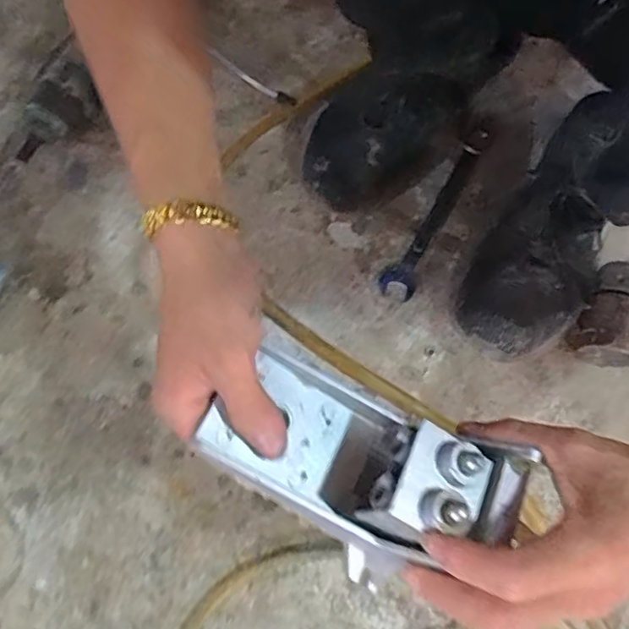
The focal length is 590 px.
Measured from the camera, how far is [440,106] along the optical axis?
19.95 inches

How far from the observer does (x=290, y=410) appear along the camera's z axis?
0.318 metres

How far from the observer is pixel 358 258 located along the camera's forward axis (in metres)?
0.531

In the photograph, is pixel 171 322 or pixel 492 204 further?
pixel 492 204

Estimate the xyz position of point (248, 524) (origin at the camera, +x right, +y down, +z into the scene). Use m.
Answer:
(-0.052, 0.166, 0.468)

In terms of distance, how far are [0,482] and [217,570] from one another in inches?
7.30

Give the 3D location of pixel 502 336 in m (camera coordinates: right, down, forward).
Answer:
(0.150, 0.018, 0.471)

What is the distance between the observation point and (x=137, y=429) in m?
0.482

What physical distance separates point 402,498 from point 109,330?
326 mm

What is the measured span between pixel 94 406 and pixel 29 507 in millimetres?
90

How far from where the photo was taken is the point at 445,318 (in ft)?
1.688

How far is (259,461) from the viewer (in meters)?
0.301

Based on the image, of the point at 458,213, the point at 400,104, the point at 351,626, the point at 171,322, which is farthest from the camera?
the point at 458,213

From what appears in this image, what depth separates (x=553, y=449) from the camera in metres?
0.281

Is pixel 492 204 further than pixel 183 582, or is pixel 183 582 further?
pixel 492 204

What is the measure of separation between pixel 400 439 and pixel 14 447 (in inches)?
13.32

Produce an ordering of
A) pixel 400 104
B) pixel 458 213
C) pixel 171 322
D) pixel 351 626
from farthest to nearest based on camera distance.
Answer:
pixel 458 213, pixel 400 104, pixel 351 626, pixel 171 322

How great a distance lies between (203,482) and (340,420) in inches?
7.69

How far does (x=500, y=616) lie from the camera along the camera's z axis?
25.0 centimetres

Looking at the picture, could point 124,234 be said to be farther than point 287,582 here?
Yes

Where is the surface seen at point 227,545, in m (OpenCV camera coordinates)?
(-0.068, 0.180, 0.462)

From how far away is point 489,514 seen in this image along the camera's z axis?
10.91 inches

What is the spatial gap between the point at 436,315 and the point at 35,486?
1.172ft
